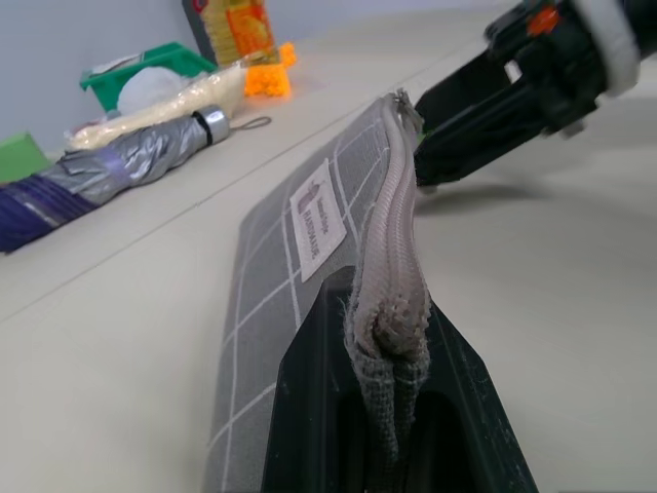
Is the surface at <278, 291> or is the surface at <105, 287> the farther one from the camera?
the surface at <105, 287>
Tell me the distance between the surface at <105, 287> and the surface at <396, 383>. Roughly is fine.
246mm
Range to the surface at <396, 383>? Roughly is fine.
59mm
How far is the surface at <101, 156> beyond the surface at <374, 267> as seen from the camera? Roughly is fine.
289mm
